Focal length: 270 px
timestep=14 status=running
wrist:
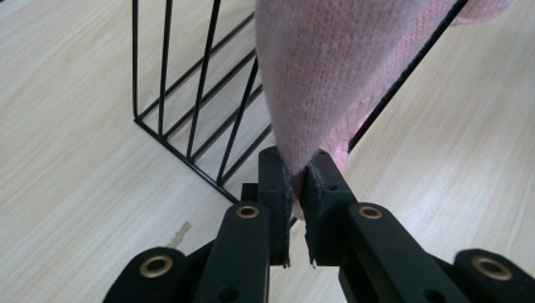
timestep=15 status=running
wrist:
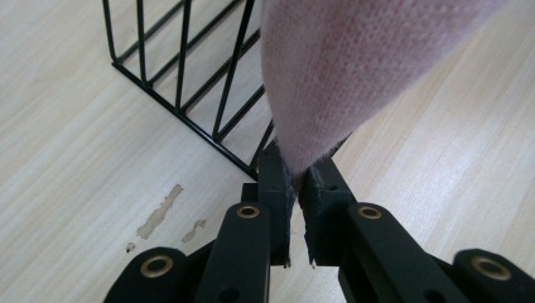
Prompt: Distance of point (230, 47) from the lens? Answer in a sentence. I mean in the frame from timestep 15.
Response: It's about 20.5 centimetres away.

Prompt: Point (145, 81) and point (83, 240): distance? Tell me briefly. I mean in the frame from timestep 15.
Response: Around 10.9 centimetres, point to point.

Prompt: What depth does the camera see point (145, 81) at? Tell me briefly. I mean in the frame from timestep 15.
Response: 18.9 centimetres.

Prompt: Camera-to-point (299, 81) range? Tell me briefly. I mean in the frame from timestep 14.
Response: 7.3 centimetres, roughly.

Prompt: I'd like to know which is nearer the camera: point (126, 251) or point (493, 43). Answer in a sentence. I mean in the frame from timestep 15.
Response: Point (126, 251) is closer.

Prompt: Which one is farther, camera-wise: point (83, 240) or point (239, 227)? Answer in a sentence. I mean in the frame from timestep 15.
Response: I'd go with point (83, 240).

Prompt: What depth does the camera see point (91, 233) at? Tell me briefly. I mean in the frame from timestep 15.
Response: 16.8 centimetres, roughly.

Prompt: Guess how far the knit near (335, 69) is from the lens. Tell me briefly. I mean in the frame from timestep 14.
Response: About 6.8 centimetres from the camera.

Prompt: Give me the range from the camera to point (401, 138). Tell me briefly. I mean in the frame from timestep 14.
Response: Approximately 24.4 centimetres.

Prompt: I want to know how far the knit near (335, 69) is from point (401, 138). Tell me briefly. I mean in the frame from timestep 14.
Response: ~20.4 centimetres

